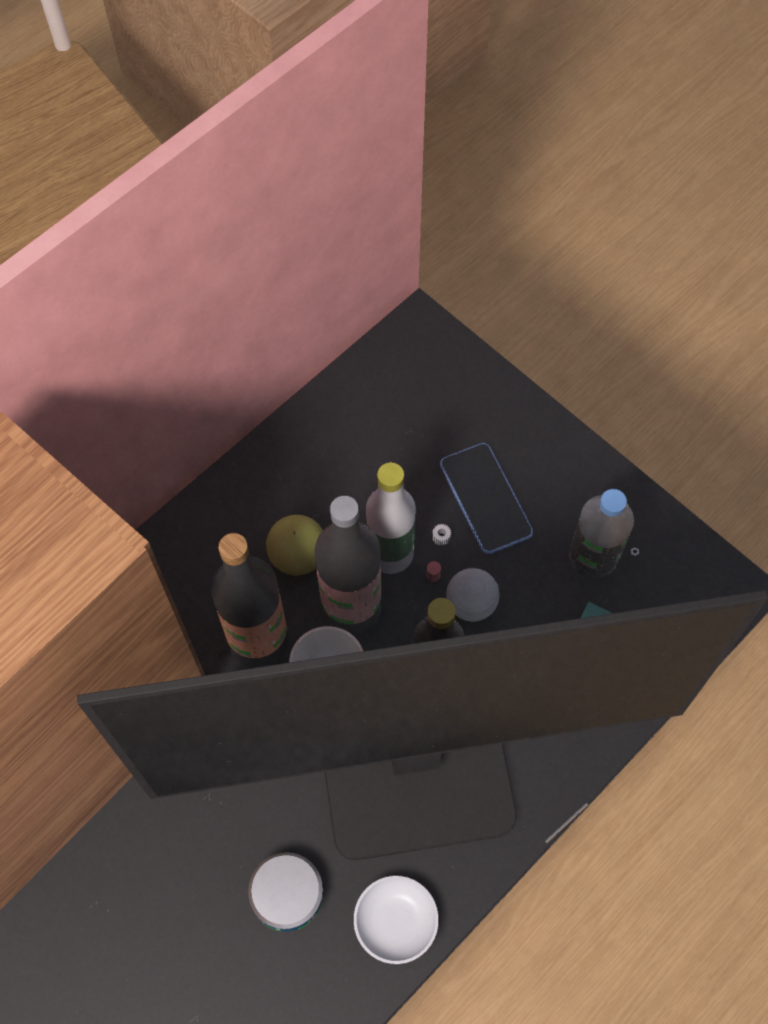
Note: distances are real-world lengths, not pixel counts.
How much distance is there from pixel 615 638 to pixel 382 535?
46.5cm

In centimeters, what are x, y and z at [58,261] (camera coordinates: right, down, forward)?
(-31.0, -23.8, 124.5)

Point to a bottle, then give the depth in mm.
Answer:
(392, 519), 1560 mm

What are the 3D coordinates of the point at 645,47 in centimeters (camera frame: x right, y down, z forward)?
(58.0, -103.0, 290.2)

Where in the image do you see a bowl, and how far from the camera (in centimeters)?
[396, 919], 151.6 centimeters

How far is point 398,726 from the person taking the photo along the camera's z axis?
4.403 feet

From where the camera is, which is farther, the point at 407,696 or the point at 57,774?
the point at 57,774

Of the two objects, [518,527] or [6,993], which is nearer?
[6,993]

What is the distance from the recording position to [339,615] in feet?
5.27

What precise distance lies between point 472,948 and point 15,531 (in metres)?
1.23

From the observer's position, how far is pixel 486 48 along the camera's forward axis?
2869 mm

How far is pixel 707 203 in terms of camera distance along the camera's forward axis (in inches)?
107.26

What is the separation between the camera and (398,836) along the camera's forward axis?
155.0 centimetres

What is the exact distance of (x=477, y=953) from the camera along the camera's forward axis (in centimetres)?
210.8

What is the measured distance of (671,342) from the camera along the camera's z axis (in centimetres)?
258.4

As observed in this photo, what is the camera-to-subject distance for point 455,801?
156.7 cm

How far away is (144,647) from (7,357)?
32.3 cm

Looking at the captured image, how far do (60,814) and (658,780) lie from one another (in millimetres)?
1122

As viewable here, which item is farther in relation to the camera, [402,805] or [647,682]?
[402,805]
